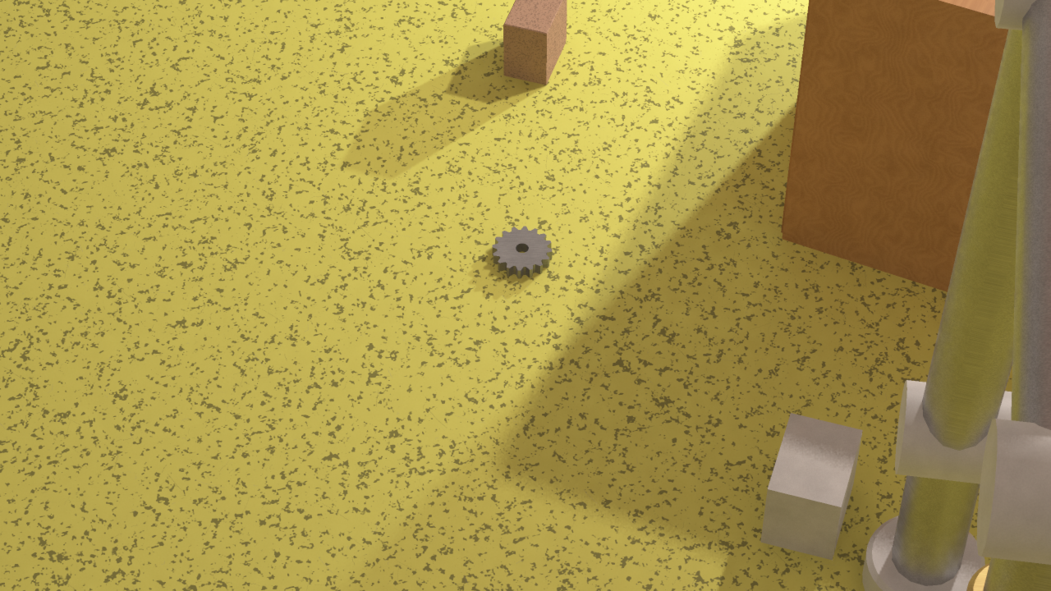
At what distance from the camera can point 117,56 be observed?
2.24 metres

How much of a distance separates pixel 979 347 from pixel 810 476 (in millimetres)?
294

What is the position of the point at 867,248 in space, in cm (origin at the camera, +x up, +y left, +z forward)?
(4.0, -29.0, 204.9)

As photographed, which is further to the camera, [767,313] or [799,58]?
[799,58]

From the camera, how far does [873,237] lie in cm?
203.7

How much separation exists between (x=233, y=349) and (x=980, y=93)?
0.64m

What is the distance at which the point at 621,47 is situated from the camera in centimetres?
224.7

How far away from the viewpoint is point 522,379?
1.98m

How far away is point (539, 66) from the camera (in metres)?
2.20

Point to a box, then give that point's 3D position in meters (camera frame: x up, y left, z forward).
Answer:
[534,38], at (0.231, -0.008, 2.174)

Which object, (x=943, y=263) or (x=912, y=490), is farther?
(x=943, y=263)

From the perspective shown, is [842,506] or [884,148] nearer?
[842,506]

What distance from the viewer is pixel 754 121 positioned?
2182 mm

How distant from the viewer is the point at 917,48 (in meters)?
1.87

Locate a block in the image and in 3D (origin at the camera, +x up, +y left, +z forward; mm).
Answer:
[810,486], at (-144, -216, 1824)

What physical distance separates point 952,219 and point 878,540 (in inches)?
11.92

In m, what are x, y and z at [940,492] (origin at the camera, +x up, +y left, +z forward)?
(-0.140, -0.295, 1.719)

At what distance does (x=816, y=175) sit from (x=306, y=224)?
1.450 feet

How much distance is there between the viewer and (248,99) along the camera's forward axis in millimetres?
2199
